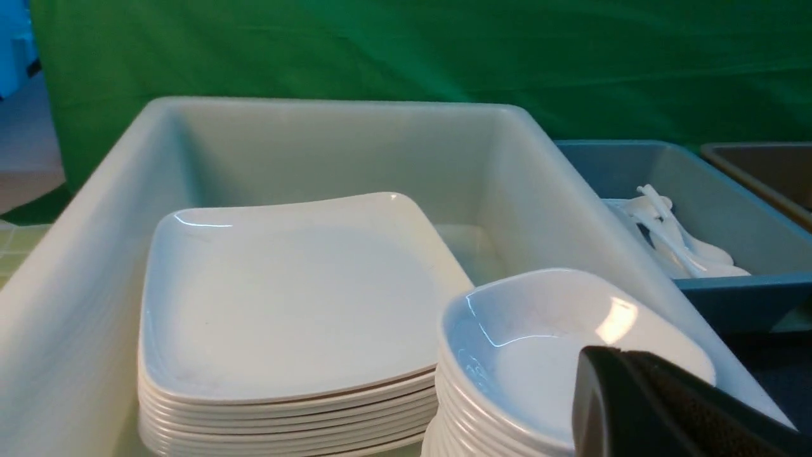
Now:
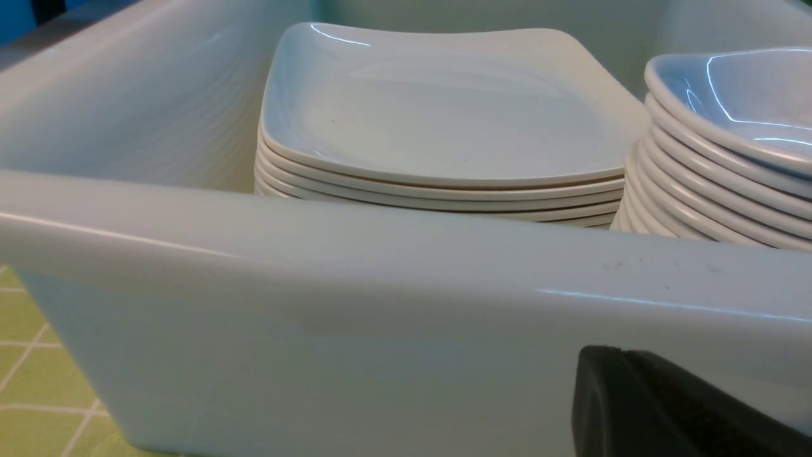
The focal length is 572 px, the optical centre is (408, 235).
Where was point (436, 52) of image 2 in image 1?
[296, 227]
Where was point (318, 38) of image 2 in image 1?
[187, 227]
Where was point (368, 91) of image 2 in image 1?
[236, 279]
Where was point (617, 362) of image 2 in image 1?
on the gripper
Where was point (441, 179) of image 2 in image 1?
[298, 395]
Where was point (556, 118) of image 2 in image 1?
[400, 291]
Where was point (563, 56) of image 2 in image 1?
[404, 221]
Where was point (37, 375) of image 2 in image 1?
out of view
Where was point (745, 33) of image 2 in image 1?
[540, 203]
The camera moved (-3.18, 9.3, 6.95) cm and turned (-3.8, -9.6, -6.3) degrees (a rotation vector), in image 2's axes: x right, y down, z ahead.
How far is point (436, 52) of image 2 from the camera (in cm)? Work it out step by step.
Same point in image 1: (296, 227)
Lens distortion: small
With the camera's turn undone = (296, 227) rotated by (3.8, 9.6, 6.3) degrees = (396, 183)
Shift in y = 183 - 52 = 131 px
Pixels from centre = 183 - 235 = -52 px
Depth = (focal length * move down - pixels from centre * move ahead) / shift = (572 * 9.3 - (-52) * 6.95) / 131 = (5319.6 - (-361.4)) / 131 = 5681 / 131 = 43.4 cm
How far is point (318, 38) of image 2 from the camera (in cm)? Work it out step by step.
Same point in image 1: (187, 227)
Lens distortion: small
With the camera's turn undone = (187, 227) rotated by (3.8, 9.6, 6.3) degrees = (295, 172)
Shift in y = 172 - 38 = 134 px
Pixels from centre = 172 - 235 = -63 px
Depth = (focal length * move down - pixels from centre * move ahead) / shift = (572 * 9.3 - (-63) * 6.95) / 134 = (5319.6 - (-437.85)) / 134 = 5757.45 / 134 = 43.0 cm
